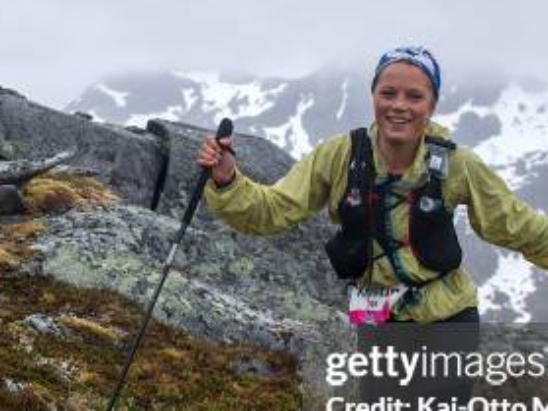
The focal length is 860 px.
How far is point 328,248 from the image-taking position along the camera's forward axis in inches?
308

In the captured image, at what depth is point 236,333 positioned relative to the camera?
19.1m

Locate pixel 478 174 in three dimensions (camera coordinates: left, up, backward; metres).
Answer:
(-1.76, 0.26, -7.66)

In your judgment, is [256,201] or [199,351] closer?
[256,201]

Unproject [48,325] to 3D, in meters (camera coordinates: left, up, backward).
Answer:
(4.34, -2.30, -16.12)

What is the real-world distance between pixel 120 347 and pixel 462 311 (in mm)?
9979

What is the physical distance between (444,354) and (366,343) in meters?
0.71

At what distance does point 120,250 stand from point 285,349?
509cm

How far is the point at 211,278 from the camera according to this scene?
24.0 m

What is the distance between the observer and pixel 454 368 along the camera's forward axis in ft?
25.2

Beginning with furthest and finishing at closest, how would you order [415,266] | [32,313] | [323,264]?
[323,264] > [32,313] > [415,266]

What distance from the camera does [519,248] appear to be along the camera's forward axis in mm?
7858

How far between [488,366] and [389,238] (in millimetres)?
14216

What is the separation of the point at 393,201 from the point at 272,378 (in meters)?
10.3

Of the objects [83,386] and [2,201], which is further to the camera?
[2,201]

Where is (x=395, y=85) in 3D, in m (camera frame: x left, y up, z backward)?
(-1.03, 1.02, -7.54)

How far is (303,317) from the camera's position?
23505 mm

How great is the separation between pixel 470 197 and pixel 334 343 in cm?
1330

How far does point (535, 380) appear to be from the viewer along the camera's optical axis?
2332cm

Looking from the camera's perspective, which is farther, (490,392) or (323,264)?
(323,264)

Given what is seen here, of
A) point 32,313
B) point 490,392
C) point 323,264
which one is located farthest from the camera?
point 323,264

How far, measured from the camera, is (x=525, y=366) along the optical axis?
79.5 ft

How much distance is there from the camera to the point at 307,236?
3039cm
